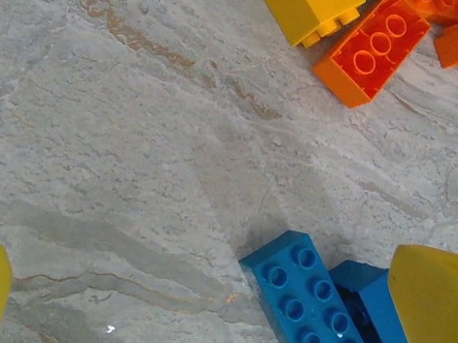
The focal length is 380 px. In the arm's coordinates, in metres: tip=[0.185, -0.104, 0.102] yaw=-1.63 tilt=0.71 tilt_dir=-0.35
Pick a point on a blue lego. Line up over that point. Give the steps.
Blue lego: at (304, 309)
Where the gripper would land: (153, 239)
Offset right in the image ≈ 0.064 m
Offset up in the image ≈ -0.029 m
Image right, in the arm's axes = (cos(yaw), sin(yaw)) = (cos(-1.63), sin(-1.63)) = (-0.059, -0.998)
Image up, in the arm's axes = (-sin(yaw), cos(yaw)) = (0.998, -0.059)
Move = offset right × image right + offset up × image up = 0.064 × (-0.059, -0.998) + (-0.029) × (0.998, -0.059) = (-0.033, -0.062) m
Goal = tip + move = (0.185, -0.104) + (-0.033, -0.062) = (0.152, -0.166) m
Length of the move = √((-0.033)² + (-0.062)²) = 0.070 m
Lined up already (within 0.02 m)? 0.070 ≥ 0.02, so no
